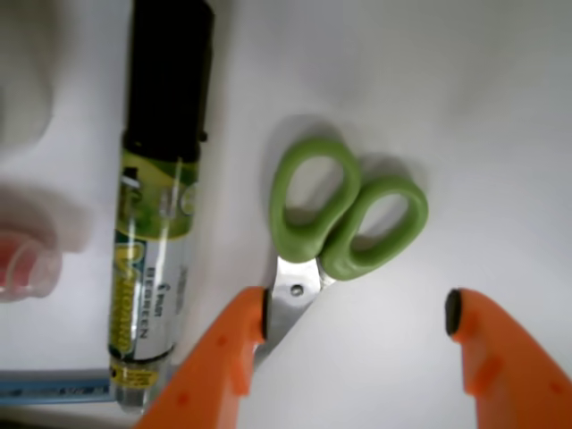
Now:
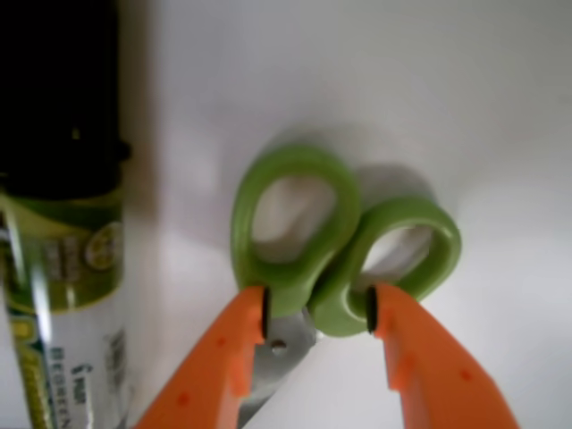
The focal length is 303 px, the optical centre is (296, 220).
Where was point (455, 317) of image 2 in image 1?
[428, 276]
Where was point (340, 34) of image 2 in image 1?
[352, 65]
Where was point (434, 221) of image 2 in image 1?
[410, 193]
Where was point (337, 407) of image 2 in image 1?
[335, 352]
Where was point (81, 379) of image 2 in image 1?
[162, 295]
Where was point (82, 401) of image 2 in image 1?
[159, 315]
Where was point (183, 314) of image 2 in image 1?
[225, 263]
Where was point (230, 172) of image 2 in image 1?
[271, 155]
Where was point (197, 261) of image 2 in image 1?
[240, 221]
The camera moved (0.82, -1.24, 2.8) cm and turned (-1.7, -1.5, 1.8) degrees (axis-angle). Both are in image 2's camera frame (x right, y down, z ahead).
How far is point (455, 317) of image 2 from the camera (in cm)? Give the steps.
Same point in image 1: (428, 276)
Lens distortion: small
Corrected for the turn = (428, 276) rotated by (1.7, 1.5, -1.8) degrees = (438, 263)
Parallax in y = 263 - 317 = -54 px
Pixels from centre = 263 - 220 = 43 px
Depth = (focal length × move down - pixels from centre × move ahead) / parallax = (303 × (-1.24) - 43 × 2.8) / (-54) = (-375.72 - 120.4) / (-54) = -496.12 / (-54) = 9.2 cm
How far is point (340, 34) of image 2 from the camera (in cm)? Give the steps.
Same point in image 1: (352, 65)
Lens distortion: small
Corrected for the turn = (352, 65) rotated by (1.7, 1.5, -1.8) degrees = (356, 51)
Parallax in y = 51 - 34 = 17 px
Pixels from centre = 51 - 220 = -169 px
Depth = (focal length × move down - pixels from centre × move ahead) / parallax = (303 × (-1.24) - (-169) × 2.8) / 17 = (-375.72 - (-473.2)) / 17 = 97.48 / 17 = 5.7 cm
